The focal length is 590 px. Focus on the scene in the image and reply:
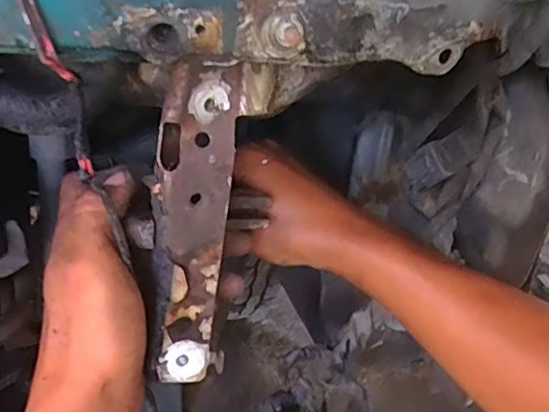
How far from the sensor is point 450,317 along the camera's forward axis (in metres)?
0.339

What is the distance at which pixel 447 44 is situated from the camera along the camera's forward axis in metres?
0.277

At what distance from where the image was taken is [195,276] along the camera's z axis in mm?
307

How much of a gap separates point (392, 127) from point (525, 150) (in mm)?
133

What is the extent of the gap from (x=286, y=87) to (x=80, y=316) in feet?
0.519

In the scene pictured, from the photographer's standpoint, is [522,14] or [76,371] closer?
[76,371]

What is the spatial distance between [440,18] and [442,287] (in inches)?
6.17

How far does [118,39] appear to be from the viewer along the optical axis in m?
0.225

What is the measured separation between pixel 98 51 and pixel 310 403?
1.022 ft

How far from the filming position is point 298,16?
23.7cm

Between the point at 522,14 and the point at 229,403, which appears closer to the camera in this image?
the point at 522,14

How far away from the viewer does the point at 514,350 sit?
31.9cm

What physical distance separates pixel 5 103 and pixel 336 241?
0.698 feet

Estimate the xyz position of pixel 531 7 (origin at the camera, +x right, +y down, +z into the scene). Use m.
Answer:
(0.127, -0.098, 0.289)

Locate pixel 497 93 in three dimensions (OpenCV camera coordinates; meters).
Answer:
(0.149, -0.075, 0.392)

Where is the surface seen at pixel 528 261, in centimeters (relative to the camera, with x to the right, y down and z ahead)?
(19.8, 4.3, 45.7)

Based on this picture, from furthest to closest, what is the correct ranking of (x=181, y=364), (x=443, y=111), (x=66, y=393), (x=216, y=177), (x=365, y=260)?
(x=443, y=111) → (x=365, y=260) → (x=181, y=364) → (x=216, y=177) → (x=66, y=393)

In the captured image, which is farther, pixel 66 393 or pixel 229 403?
pixel 229 403

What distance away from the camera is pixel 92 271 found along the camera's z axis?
264mm

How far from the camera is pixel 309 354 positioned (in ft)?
1.655

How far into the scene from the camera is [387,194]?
0.564 m

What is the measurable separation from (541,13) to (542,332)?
0.545ft

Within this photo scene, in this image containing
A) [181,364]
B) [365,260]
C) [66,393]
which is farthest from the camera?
[365,260]
